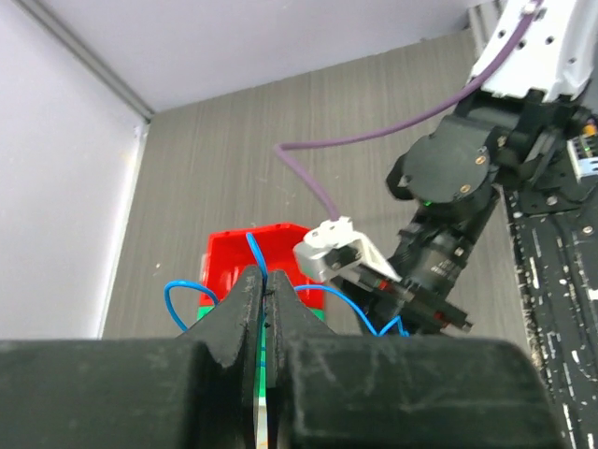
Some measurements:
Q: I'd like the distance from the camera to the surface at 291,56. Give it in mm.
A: That's 807mm.
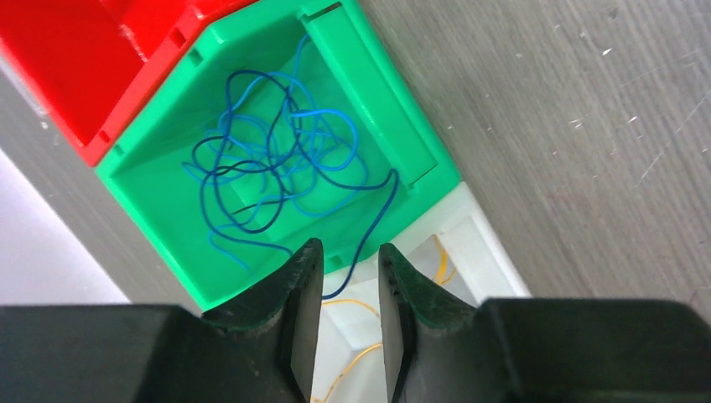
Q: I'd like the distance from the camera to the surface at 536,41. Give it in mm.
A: That's 172mm.
